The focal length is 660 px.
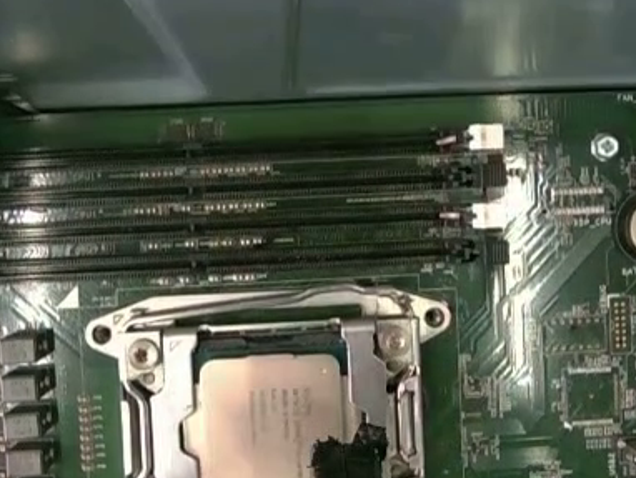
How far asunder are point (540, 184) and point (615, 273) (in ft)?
0.11

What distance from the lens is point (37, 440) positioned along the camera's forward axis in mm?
187

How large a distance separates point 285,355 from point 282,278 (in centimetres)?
2.1

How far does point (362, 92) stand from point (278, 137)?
27mm

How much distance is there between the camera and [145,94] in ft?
0.57

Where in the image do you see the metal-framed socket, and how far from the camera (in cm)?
[132,350], 18.2 cm

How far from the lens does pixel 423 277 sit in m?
0.19

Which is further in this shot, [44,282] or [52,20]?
[44,282]

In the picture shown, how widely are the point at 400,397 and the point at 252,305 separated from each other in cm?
4.9

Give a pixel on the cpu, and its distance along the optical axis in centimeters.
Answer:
[260,420], 18.3 centimeters

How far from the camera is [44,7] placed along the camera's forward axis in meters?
0.10

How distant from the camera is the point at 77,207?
7.22 inches

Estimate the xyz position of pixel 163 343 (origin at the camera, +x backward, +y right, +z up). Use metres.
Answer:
(-0.183, -0.043, -0.029)

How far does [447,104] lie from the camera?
0.617 feet

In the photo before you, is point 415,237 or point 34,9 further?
point 415,237

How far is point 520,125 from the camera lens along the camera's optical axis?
0.628 ft

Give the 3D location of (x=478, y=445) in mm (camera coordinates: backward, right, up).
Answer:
(-196, 47, -60)

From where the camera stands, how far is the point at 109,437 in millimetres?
189
